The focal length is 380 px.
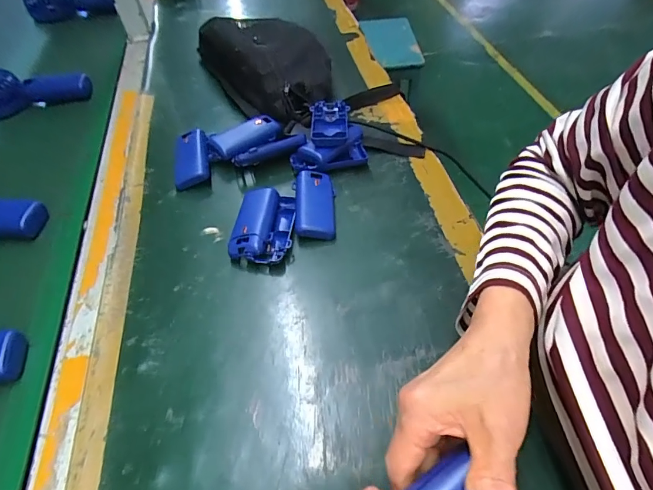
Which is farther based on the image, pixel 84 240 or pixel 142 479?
pixel 84 240

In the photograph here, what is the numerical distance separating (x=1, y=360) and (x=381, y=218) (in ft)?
1.244

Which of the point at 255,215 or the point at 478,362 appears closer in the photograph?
the point at 478,362

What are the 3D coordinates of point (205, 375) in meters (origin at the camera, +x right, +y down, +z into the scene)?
(-0.105, 0.112, 0.328)

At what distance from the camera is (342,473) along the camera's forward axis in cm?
28.2

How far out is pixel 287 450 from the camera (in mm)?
292

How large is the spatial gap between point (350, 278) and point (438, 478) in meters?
0.205

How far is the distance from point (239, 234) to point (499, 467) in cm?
29.8

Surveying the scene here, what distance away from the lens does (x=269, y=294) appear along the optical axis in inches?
14.81

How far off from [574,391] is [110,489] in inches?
12.75

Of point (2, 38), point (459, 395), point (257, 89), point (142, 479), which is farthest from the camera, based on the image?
point (2, 38)

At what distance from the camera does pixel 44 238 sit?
0.443m

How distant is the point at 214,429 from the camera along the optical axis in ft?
0.979

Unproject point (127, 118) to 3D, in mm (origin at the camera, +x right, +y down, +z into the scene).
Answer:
(-299, -191, 572)

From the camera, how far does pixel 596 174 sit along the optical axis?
28.2 centimetres

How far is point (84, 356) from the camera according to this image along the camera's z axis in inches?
13.19

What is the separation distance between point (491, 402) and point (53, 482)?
31.2cm

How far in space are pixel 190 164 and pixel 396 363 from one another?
337 millimetres

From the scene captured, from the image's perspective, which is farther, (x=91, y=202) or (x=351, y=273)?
(x=91, y=202)

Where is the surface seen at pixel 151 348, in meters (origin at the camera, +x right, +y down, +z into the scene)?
(-0.157, 0.093, 0.342)

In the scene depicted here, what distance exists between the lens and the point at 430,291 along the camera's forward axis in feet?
1.224

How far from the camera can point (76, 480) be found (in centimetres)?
27.8

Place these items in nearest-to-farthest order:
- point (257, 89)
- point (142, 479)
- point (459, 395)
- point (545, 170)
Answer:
point (459, 395) < point (142, 479) < point (545, 170) < point (257, 89)
